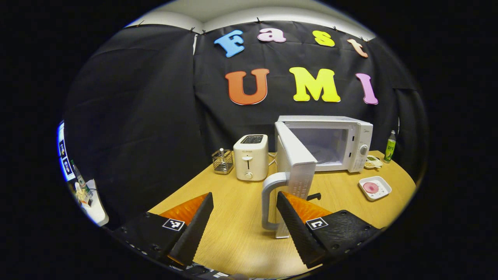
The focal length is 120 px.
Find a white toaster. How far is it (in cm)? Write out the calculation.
Pixel: (251, 145)
Endpoints: (233, 158), (267, 157)
Apparent span = sqrt((267 - 233)^2 + (158 - 157)^2) = 34 px
Real span ≈ 11.9 cm
Distance = focal length * real span / apparent span = 120 * 11.9 / 34 = 42.0 cm
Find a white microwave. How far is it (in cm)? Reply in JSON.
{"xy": [334, 136], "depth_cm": 49.0}
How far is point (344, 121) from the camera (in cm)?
35.2
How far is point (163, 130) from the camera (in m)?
0.631
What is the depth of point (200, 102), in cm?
80.5
